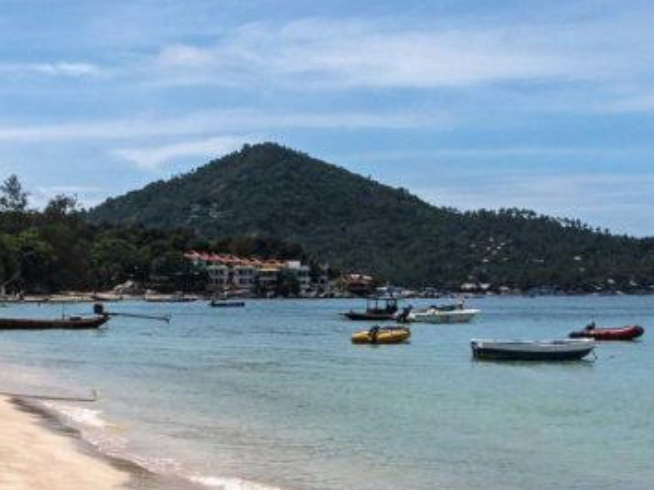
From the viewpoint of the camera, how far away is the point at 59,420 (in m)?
19.2

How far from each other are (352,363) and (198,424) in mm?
21564

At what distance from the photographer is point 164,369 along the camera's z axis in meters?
35.6

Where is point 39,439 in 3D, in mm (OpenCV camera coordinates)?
(-3770, 2560, 16164)

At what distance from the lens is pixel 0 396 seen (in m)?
22.3

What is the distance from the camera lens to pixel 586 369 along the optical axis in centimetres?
4343

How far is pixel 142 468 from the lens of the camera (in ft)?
48.4

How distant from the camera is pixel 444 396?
94.8 feet

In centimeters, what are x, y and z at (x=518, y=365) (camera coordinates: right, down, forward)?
(644, 412, 4452)

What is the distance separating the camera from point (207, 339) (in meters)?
58.6

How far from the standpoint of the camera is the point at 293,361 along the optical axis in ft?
137

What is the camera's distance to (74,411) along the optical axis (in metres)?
21.2

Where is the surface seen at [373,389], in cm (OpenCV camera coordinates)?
(103, 344, 3044)
